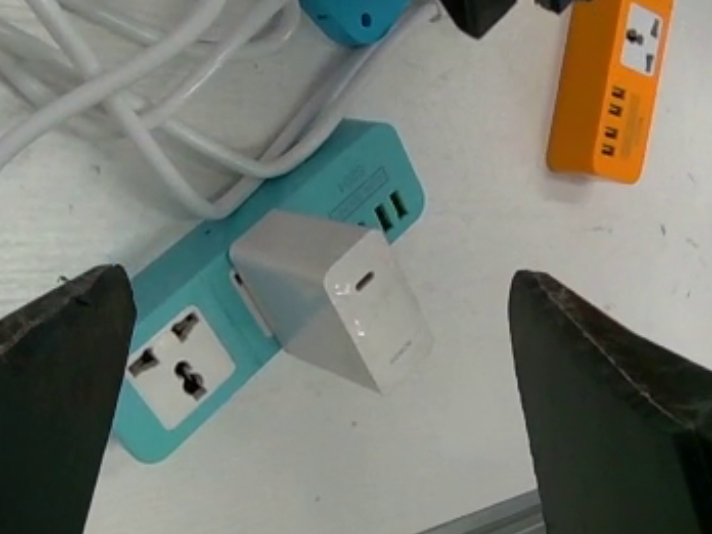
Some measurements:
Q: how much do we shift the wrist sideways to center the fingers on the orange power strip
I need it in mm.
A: Estimate: 147mm right.
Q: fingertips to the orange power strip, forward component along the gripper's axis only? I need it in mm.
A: That'd be 256mm.
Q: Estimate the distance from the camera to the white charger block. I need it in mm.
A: Estimated at 250mm.
